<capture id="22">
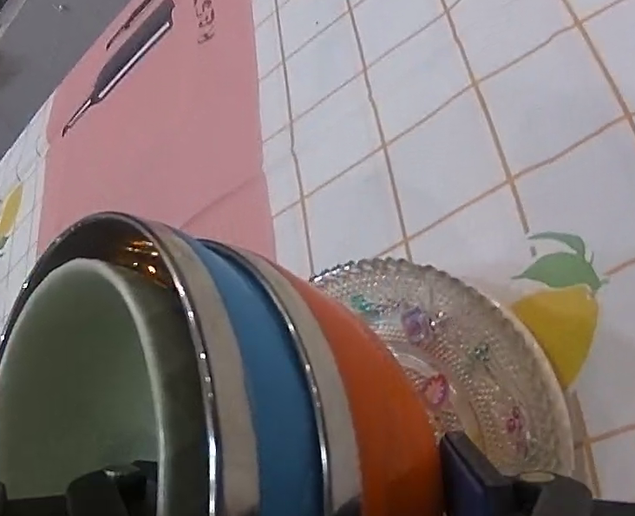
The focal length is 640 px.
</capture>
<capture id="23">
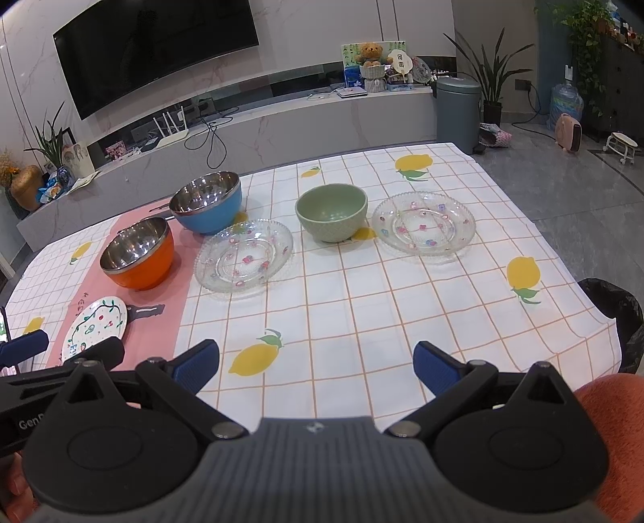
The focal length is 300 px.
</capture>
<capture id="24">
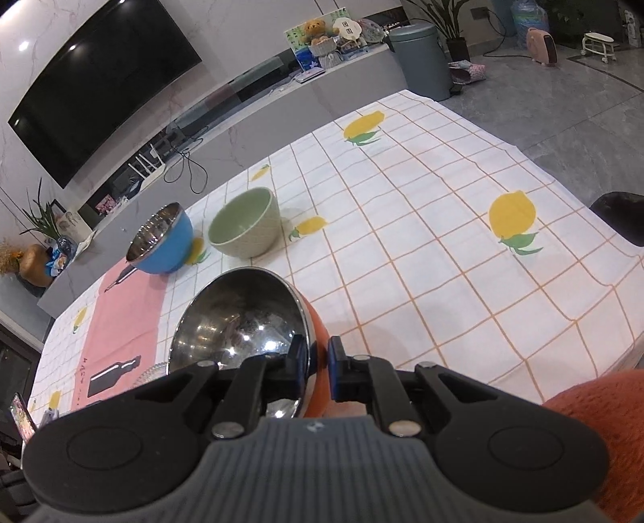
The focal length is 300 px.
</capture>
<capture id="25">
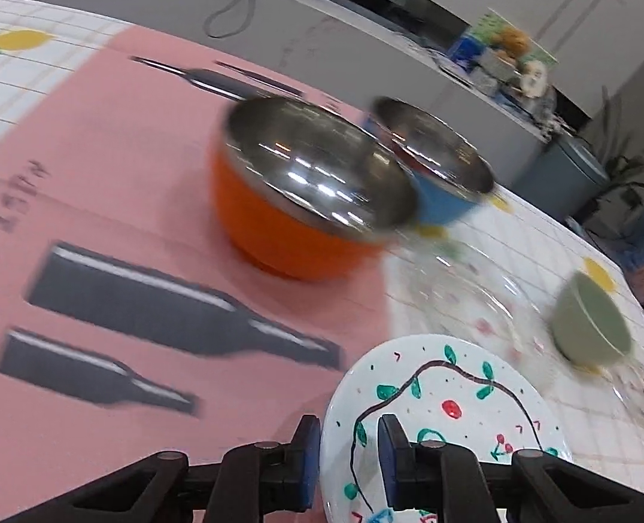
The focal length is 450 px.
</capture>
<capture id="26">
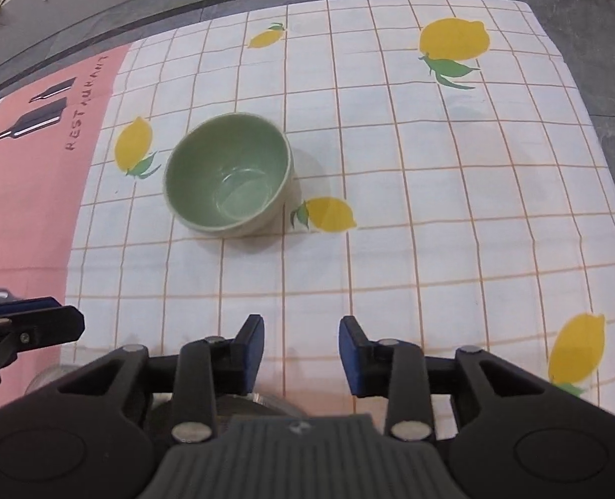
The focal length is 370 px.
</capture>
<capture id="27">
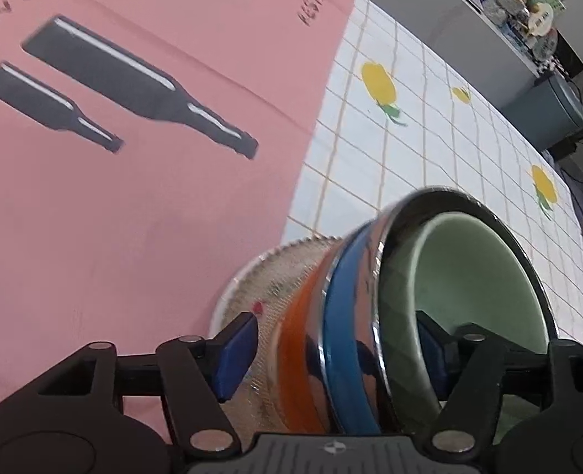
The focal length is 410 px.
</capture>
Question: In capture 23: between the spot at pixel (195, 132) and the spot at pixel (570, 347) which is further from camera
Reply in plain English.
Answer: Between the spot at pixel (195, 132) and the spot at pixel (570, 347), the greater distance from the camera belongs to the spot at pixel (195, 132).

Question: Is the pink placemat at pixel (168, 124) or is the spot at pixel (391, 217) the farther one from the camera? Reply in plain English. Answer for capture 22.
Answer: Between the pink placemat at pixel (168, 124) and the spot at pixel (391, 217), the more distant from the lens is the pink placemat at pixel (168, 124).

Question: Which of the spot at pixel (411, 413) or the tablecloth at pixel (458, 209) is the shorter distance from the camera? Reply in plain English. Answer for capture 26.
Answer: Of the spot at pixel (411, 413) and the tablecloth at pixel (458, 209), nearest the camera position is the spot at pixel (411, 413).

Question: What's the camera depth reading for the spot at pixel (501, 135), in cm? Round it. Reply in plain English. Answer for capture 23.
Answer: From where the picture was taken, the spot at pixel (501, 135) is about 134 centimetres away.

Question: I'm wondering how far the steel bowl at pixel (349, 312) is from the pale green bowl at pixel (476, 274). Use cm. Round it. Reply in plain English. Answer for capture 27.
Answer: From the pale green bowl at pixel (476, 274) to the steel bowl at pixel (349, 312) it is 8 centimetres.

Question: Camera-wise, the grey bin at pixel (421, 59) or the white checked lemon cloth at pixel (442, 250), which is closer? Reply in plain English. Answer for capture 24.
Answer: Checking the grey bin at pixel (421, 59) against the white checked lemon cloth at pixel (442, 250), the one with less depth is the white checked lemon cloth.

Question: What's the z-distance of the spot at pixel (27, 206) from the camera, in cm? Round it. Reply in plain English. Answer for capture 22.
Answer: Along the camera's viewing axis, the spot at pixel (27, 206) is 59 centimetres out.

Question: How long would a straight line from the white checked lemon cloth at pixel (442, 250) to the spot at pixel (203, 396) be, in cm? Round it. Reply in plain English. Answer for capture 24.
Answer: distance from the white checked lemon cloth at pixel (442, 250) to the spot at pixel (203, 396) is roughly 24 centimetres

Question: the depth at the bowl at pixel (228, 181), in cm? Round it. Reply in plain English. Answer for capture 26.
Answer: The bowl at pixel (228, 181) lies at roughly 30 centimetres from the camera.

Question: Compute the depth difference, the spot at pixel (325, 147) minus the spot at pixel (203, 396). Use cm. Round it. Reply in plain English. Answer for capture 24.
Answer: Relative to the spot at pixel (203, 396), the spot at pixel (325, 147) is further back by 40 centimetres.

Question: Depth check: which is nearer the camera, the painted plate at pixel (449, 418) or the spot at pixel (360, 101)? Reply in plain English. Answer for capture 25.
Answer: Of the painted plate at pixel (449, 418) and the spot at pixel (360, 101), the camera is closer to the painted plate at pixel (449, 418).

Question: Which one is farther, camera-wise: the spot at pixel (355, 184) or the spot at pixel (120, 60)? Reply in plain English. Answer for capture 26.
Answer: From the camera's viewpoint, the farther of the spot at pixel (355, 184) and the spot at pixel (120, 60) is the spot at pixel (120, 60).

